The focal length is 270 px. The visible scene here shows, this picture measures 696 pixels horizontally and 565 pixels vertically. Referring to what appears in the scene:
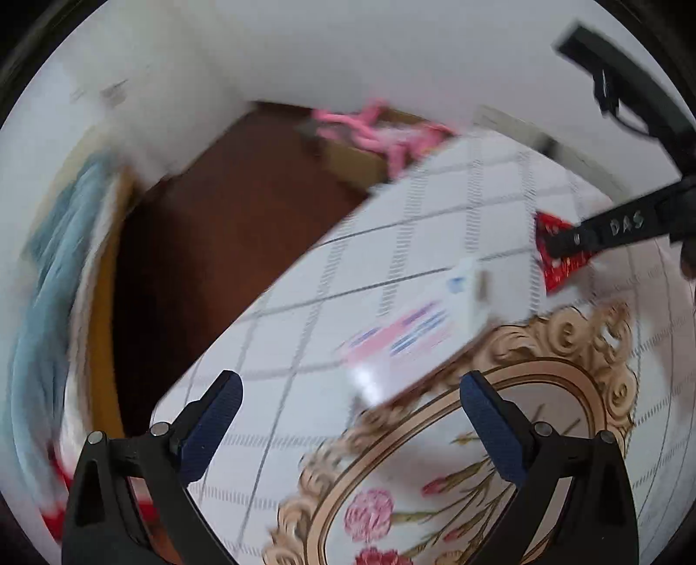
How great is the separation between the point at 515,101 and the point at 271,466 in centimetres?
74.6

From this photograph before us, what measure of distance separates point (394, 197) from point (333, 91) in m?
1.036

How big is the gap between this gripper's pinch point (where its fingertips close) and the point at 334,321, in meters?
0.075

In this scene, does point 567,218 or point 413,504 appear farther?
point 567,218

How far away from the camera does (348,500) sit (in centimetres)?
14.4

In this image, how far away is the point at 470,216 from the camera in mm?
201

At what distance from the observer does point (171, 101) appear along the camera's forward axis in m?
1.244

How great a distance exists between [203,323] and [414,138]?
0.894 m

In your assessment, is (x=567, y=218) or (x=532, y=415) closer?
(x=532, y=415)

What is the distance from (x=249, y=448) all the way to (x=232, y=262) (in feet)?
2.823

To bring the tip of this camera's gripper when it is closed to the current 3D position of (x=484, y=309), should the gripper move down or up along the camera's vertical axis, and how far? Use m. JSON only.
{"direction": "up", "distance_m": 0.024}

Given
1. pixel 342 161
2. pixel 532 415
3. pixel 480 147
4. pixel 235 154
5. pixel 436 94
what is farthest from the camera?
pixel 235 154

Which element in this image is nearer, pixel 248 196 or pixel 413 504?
pixel 413 504

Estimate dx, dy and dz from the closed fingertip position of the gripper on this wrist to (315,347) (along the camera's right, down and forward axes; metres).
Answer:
(-0.025, 0.005, 0.069)

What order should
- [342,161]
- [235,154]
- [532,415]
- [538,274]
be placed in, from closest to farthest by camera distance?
[532,415] < [538,274] < [342,161] < [235,154]

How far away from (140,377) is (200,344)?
0.455 meters

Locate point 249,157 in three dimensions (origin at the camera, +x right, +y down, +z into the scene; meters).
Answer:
(-0.546, -0.753, 1.252)

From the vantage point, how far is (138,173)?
1.485 m

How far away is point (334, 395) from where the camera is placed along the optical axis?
18.0cm

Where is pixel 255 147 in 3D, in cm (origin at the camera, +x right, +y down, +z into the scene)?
(-53.7, -84.6, 129.0)

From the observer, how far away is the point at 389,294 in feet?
0.647

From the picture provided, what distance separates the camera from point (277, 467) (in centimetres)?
16.8

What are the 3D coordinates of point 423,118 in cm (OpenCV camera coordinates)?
(23.0, -54.9, 67.4)

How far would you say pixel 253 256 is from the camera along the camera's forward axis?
2.950 ft

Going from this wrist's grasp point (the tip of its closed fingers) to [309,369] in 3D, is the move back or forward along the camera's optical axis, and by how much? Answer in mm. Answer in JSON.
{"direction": "forward", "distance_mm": 63}

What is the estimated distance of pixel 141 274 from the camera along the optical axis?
3.890 ft

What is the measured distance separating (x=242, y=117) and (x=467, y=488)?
236.5cm
